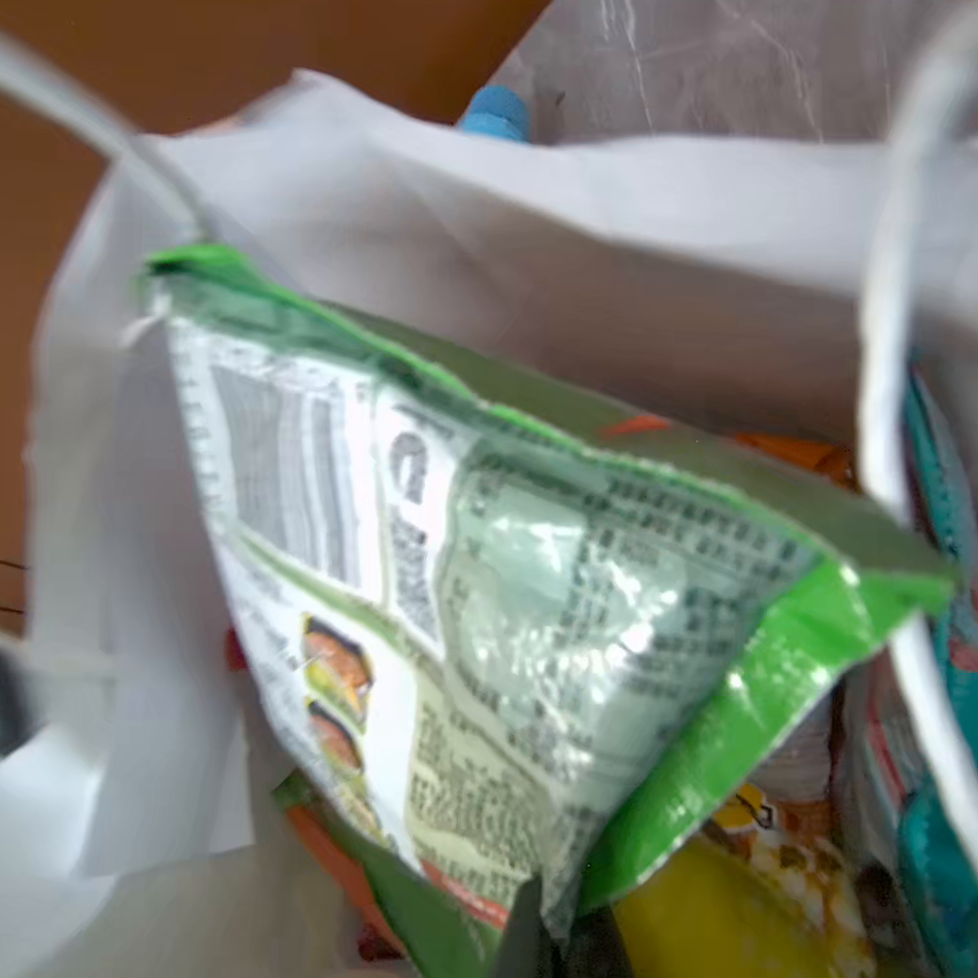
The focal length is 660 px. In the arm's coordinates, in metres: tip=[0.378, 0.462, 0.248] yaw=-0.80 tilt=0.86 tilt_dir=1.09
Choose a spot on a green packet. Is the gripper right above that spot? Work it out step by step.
Green packet: at (456, 600)
Where the gripper would land: (550, 912)
Error right in the picture ≈ -0.007 m
Error up in the picture ≈ 0.039 m
Picture right, in the arm's axes = (cos(yaw), sin(yaw)) = (cos(-0.80), sin(-0.80)) = (0.697, -0.717)
Picture up, in the arm's axes = (-sin(yaw), cos(yaw)) = (0.717, 0.697)
Move = error right × picture right + error up × picture up = -0.007 × (0.697, -0.717) + 0.039 × (0.717, 0.697) = (0.023, 0.032) m
Goal = tip + move = (0.378, 0.462) + (0.023, 0.032) = (0.401, 0.494) m
Distance to move = √(0.023² + 0.032²) = 0.039 m
Lined up (within 0.02 m)? 0.039 ≥ 0.02, so no
